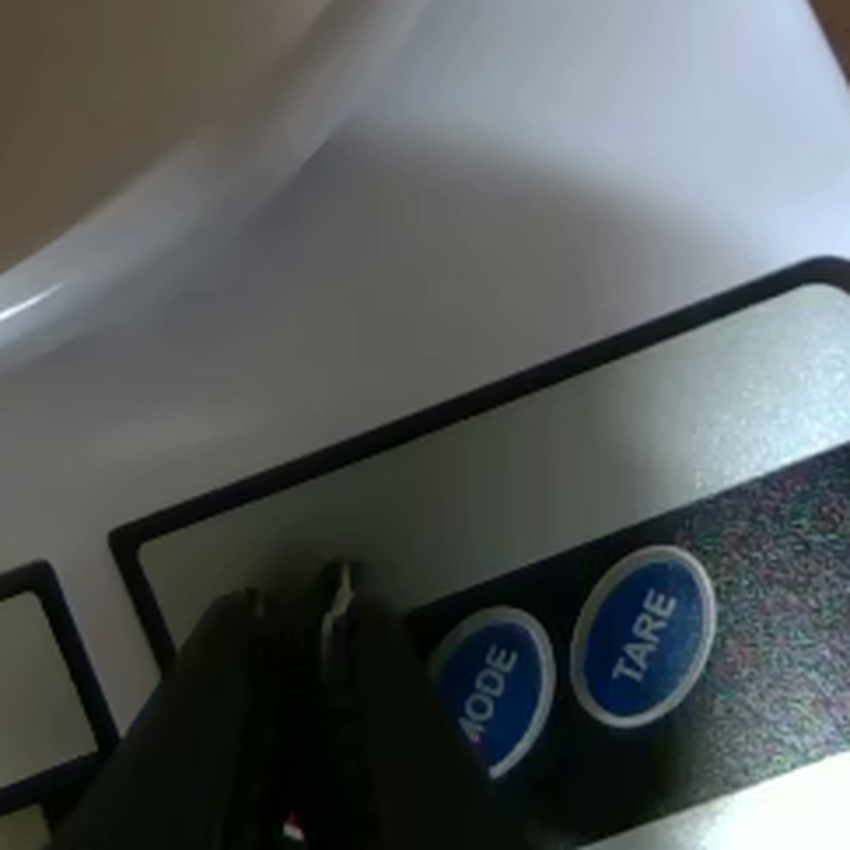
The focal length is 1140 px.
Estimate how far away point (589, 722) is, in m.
0.093
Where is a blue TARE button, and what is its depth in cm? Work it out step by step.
Location: (645, 617)
Endpoints: (613, 726), (673, 547)
Apparent size = √((673 - 613)² + (726 - 547)²) = 189 px
Actual size ≈ 1.6 cm
Distance from the camera = focal length · actual size / apparent size = 1140 · 1.6 / 189 = 9.7 cm
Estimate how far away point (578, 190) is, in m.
0.096
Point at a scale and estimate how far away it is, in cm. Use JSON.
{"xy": [561, 372], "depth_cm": 9.5}
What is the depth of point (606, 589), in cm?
9.4
